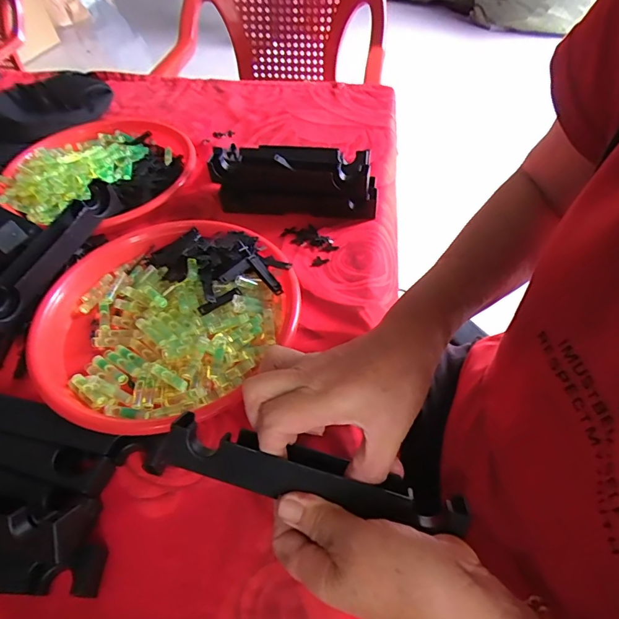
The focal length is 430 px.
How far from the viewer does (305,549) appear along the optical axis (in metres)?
0.26

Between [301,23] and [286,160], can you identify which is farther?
[301,23]

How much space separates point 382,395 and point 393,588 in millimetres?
102

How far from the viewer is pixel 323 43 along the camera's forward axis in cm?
105.1

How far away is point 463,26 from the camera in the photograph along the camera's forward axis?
2.40 meters

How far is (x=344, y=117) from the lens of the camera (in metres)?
0.71

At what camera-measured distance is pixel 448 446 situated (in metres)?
0.39

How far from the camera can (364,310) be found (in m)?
0.45

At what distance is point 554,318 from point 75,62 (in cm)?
286.3

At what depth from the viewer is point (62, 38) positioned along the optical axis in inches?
82.11

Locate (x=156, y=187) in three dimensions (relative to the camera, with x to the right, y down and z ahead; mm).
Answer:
(-204, -163, 580)

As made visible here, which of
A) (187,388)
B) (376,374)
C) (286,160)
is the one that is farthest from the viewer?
(286,160)

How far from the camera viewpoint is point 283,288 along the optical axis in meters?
0.45

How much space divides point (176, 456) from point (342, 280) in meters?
0.26

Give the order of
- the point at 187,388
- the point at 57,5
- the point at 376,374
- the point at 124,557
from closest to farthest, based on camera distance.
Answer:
the point at 376,374 < the point at 124,557 < the point at 187,388 < the point at 57,5

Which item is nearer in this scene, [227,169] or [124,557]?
[124,557]

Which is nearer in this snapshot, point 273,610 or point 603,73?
point 603,73

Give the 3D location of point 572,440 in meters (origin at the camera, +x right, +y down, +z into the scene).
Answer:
(0.152, 0.075, 0.250)

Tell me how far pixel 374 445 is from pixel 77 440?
241mm

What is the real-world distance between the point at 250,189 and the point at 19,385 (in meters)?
0.33

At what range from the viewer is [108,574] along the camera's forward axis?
310 mm

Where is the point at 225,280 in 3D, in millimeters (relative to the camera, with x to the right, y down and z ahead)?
(-85, -30, 439)

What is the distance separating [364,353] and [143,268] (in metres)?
0.30
